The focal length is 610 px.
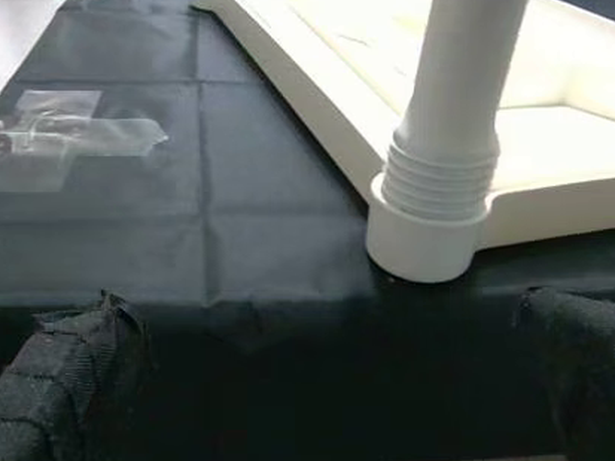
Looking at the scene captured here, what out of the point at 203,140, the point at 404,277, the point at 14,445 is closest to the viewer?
the point at 14,445

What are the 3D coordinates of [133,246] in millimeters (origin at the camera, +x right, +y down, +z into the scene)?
(-84, 8, 292)

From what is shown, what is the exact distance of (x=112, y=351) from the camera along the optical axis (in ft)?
0.278

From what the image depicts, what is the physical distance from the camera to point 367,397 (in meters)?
0.281

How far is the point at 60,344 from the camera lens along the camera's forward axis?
0.260 ft

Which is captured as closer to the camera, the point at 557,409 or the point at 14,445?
the point at 14,445

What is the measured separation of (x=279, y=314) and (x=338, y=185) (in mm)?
119

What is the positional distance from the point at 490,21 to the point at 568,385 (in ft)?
0.544

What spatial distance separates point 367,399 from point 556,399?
19.7cm

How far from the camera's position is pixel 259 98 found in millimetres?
460

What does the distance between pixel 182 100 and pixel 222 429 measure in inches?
10.06

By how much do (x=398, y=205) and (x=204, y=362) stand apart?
0.359 feet

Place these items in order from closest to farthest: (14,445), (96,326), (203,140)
(14,445)
(96,326)
(203,140)

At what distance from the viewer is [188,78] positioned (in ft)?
1.593

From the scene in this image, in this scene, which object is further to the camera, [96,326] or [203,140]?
[203,140]

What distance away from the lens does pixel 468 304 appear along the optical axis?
0.895 feet

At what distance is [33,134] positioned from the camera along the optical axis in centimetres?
38.2

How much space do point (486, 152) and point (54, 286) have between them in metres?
0.192

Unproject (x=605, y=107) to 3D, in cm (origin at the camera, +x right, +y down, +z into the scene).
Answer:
(22.9, -9.4, 47.6)

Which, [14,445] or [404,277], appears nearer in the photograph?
[14,445]

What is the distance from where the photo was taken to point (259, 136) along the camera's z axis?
1.335 ft

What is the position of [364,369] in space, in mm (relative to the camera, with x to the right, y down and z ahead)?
(25, 64, 274)

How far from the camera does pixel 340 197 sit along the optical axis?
1.135 feet
